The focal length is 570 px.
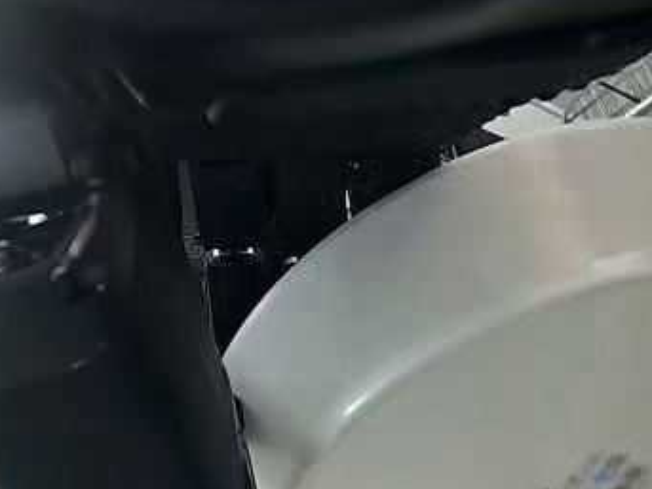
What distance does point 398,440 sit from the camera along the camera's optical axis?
101 millimetres

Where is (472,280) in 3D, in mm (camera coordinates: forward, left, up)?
(92, -22, -6)

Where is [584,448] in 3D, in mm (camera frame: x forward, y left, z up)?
(126, -53, -43)

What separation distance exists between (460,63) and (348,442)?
6.3cm

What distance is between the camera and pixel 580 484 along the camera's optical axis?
135 millimetres

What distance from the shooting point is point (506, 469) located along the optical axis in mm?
122

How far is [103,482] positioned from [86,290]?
0.025m

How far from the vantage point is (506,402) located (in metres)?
0.105

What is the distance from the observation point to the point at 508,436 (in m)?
0.113

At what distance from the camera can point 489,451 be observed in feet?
0.377

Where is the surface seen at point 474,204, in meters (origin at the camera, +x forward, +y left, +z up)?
(0.097, -0.023, 0.006)

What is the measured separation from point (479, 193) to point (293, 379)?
1.69 inches

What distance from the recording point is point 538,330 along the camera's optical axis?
0.310ft

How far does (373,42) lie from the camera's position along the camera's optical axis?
0.178 feet

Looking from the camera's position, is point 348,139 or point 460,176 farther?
point 460,176

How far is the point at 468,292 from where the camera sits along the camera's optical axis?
0.299 feet

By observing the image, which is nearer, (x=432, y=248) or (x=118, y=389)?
(x=118, y=389)

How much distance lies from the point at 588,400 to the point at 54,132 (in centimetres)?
10.4

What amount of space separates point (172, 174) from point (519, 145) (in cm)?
6.1

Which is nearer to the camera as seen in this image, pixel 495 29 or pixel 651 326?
pixel 495 29

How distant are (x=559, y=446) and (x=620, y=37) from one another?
0.293 ft
